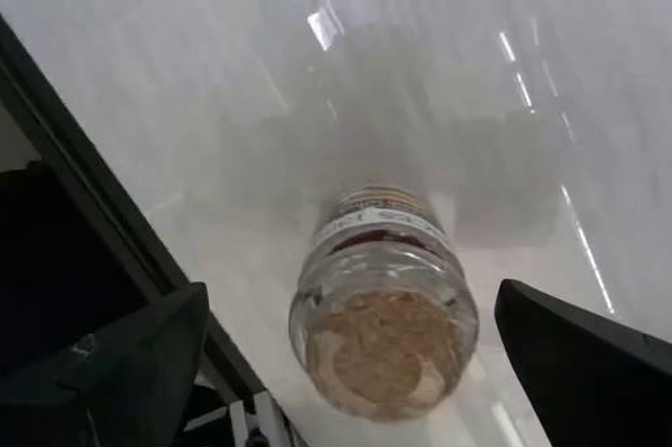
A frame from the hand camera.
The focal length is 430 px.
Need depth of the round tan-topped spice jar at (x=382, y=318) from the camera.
The depth at the round tan-topped spice jar at (x=382, y=318) is 8.0cm.
